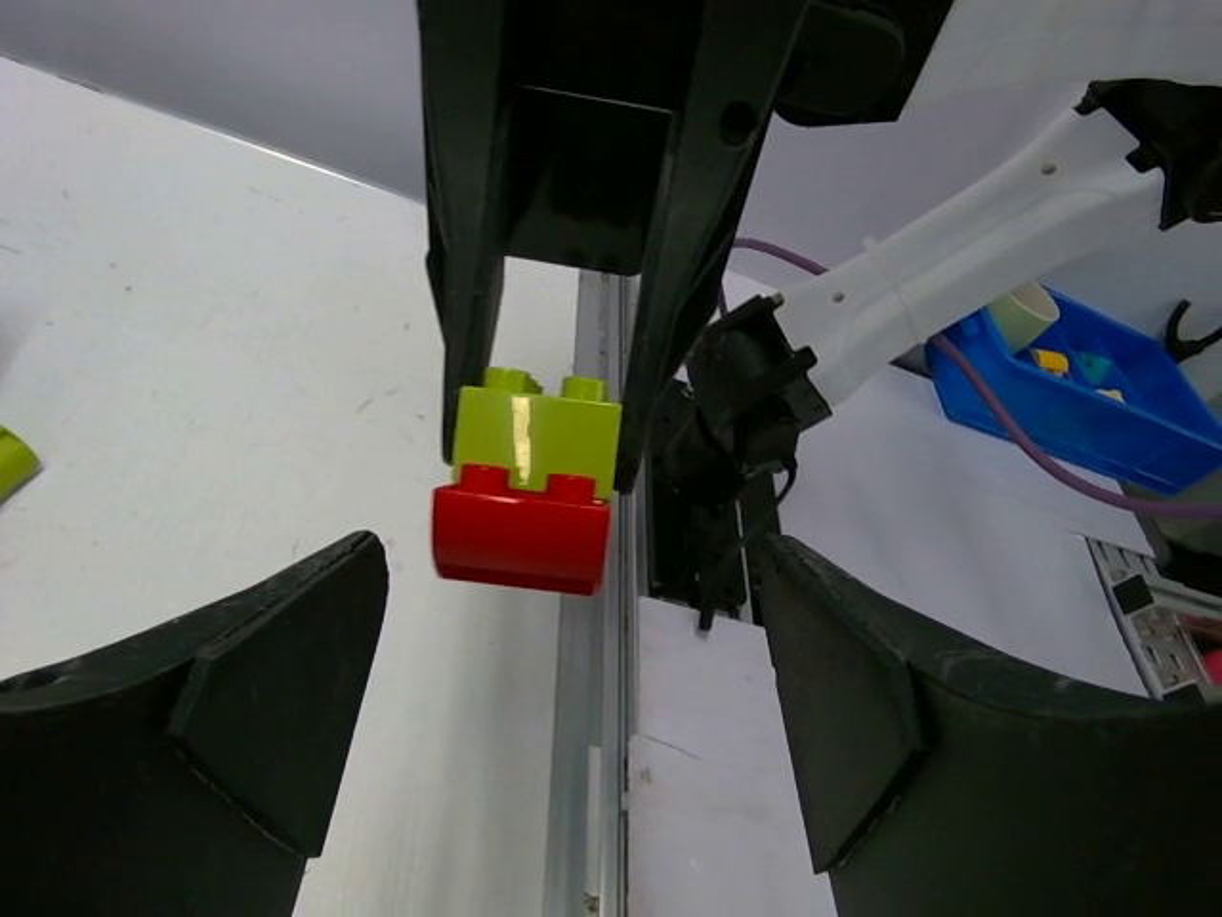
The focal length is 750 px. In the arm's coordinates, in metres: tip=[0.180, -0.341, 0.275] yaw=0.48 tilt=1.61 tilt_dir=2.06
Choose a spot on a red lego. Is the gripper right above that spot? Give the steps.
Red lego: pixel (503, 535)
Going straight down, the gripper lands at: (569, 549)
Offset right in the picture ≈ -0.015 m
Offset up in the picture ≈ -0.006 m
Picture right, in the arm's axes = (cos(yaw), sin(yaw)) = (cos(0.48), sin(0.48)) = (0.887, 0.462)
Picture up, in the arm's axes = (-sin(yaw), cos(yaw)) = (-0.462, 0.887)
Move = offset right · picture right + offset up · picture up = -0.015 · (0.887, 0.462) + (-0.006) · (-0.462, 0.887) = (-0.011, -0.012) m
Goal = tip + move = (0.180, -0.341) + (-0.011, -0.012) = (0.169, -0.353) m
Length of the move = √((-0.011)² + (-0.012)²) = 0.016 m
Lined up (within 0.02 m)? 0.016 < 0.02, so yes
